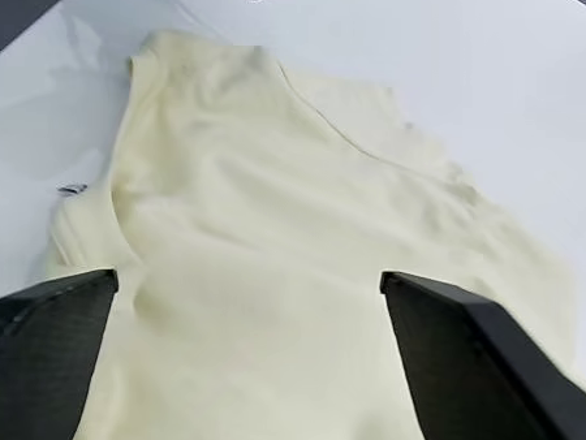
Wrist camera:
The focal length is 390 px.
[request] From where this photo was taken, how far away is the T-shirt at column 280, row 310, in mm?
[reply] Approx. 187 mm.
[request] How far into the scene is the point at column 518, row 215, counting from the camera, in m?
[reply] Approx. 0.328 m.
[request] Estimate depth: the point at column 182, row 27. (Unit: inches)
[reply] Approx. 11.3 in.
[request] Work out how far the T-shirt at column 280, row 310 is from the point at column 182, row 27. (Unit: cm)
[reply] Approx. 21.7 cm.
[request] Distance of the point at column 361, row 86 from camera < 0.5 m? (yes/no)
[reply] Yes.
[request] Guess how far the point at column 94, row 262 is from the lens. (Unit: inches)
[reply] Approx. 6.3 in.
